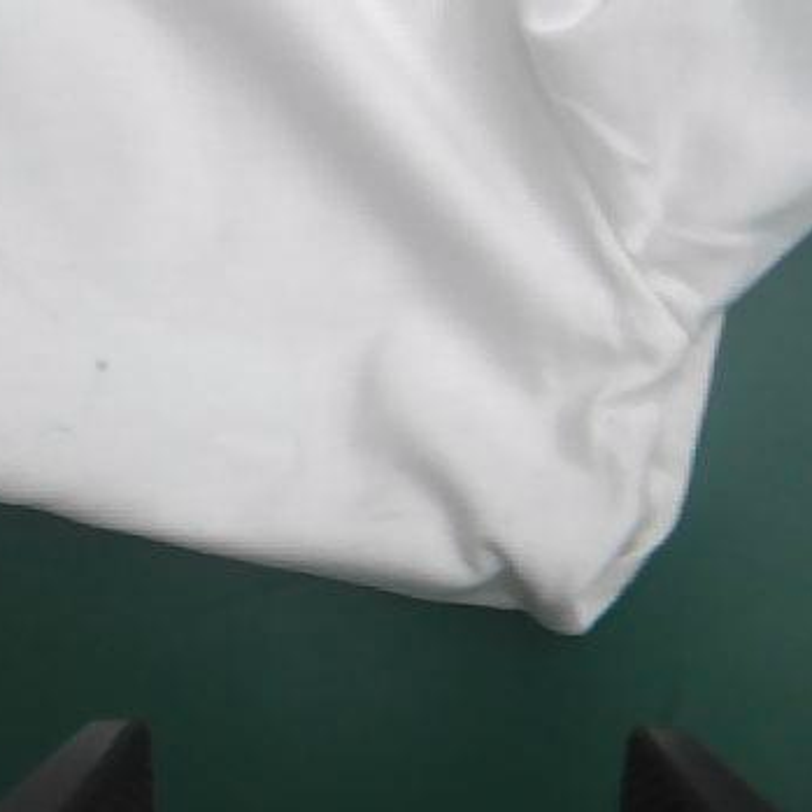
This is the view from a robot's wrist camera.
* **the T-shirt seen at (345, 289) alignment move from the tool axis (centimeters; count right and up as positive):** -0.7, 3.2
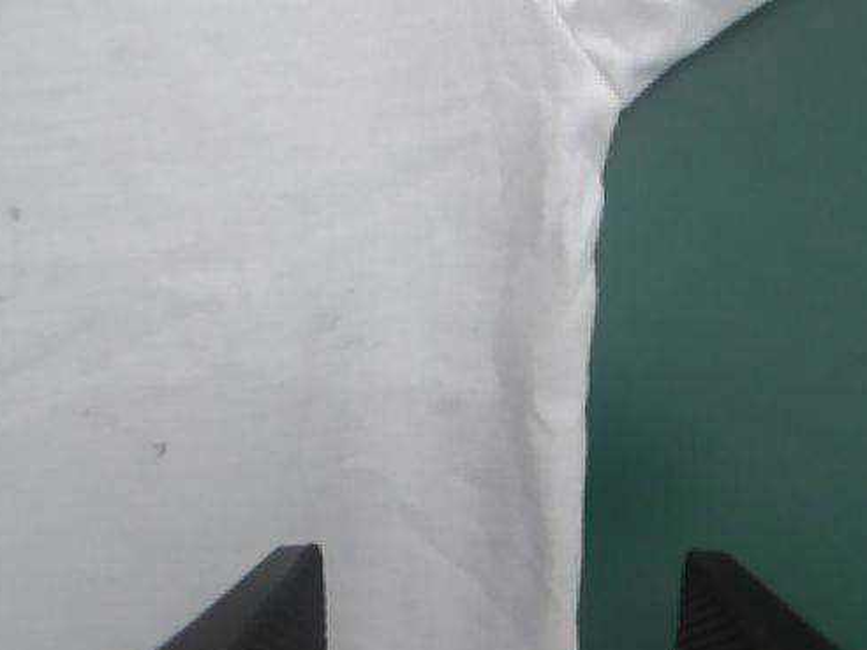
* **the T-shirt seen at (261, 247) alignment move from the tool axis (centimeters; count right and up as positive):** -4.8, 3.7
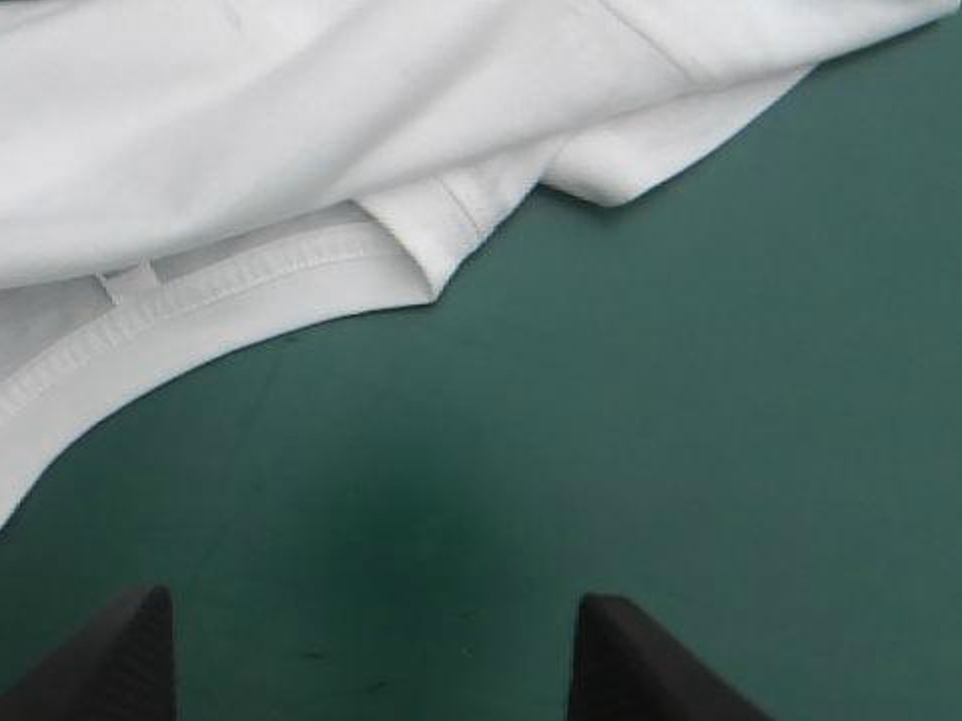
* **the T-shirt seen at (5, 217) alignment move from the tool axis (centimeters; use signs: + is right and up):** -9.4, 2.7
